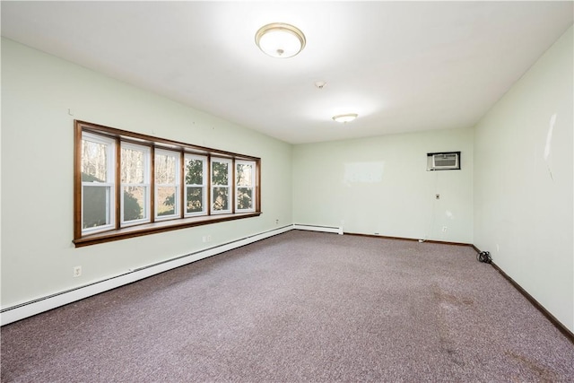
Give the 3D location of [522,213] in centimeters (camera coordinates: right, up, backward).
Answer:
(277, -25, -264)

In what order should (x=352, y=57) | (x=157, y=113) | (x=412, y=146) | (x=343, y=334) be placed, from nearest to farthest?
(x=343, y=334)
(x=352, y=57)
(x=157, y=113)
(x=412, y=146)

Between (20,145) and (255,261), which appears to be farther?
(255,261)

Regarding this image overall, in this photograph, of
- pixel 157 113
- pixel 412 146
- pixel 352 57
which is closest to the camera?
pixel 352 57

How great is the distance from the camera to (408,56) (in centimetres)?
225

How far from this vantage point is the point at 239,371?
1.51 meters

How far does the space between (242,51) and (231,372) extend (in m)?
2.65

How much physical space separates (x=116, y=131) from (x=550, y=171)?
185 inches

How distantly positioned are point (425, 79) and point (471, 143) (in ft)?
10.1

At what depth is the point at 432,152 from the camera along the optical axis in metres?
5.08

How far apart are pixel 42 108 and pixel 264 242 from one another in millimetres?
3989

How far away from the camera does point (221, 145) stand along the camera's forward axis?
4320 mm

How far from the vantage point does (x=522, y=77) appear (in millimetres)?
2656

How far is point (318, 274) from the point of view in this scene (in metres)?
3.21

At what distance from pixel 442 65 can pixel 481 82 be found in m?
0.88

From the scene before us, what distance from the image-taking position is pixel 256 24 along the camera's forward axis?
1823 mm

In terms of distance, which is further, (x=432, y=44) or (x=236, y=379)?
(x=432, y=44)

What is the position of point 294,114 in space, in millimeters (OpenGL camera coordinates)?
(137, 1388, -4035)

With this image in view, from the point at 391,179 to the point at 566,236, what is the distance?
12.1 feet

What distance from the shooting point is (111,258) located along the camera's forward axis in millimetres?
2729

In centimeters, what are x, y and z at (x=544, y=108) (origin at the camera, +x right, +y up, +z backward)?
(254, 82, -221)

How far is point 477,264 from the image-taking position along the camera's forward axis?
3.64 metres
